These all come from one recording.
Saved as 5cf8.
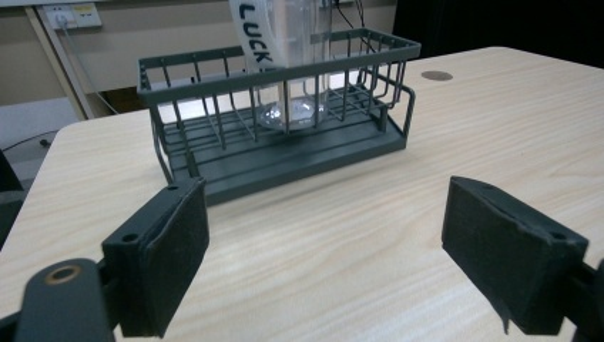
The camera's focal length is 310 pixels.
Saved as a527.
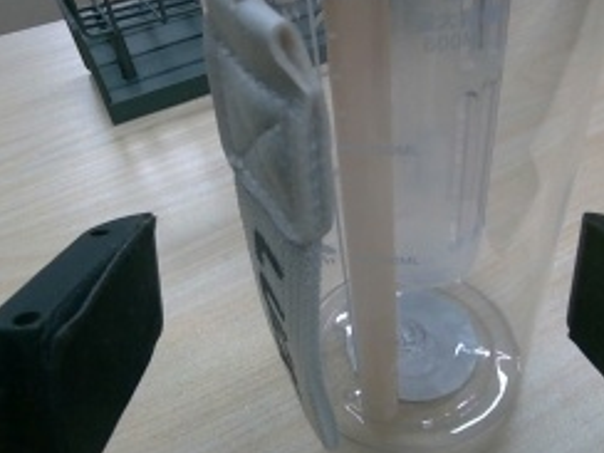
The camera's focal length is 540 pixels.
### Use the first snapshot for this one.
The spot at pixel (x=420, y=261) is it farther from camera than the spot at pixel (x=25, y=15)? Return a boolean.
false

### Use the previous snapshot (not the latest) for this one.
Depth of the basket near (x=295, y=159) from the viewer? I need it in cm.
29.1

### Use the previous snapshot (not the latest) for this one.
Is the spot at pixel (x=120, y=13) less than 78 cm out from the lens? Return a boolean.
false

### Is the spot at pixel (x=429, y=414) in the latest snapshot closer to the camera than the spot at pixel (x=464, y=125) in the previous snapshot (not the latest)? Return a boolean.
true

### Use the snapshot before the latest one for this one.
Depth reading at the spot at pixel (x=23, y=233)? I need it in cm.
24.1

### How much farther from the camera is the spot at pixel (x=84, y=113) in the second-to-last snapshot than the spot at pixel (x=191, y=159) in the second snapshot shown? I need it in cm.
111.5

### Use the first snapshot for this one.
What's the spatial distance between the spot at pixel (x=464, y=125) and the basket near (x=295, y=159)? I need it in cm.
22.3

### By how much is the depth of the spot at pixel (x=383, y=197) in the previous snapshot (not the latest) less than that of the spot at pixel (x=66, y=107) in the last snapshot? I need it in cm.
7.4

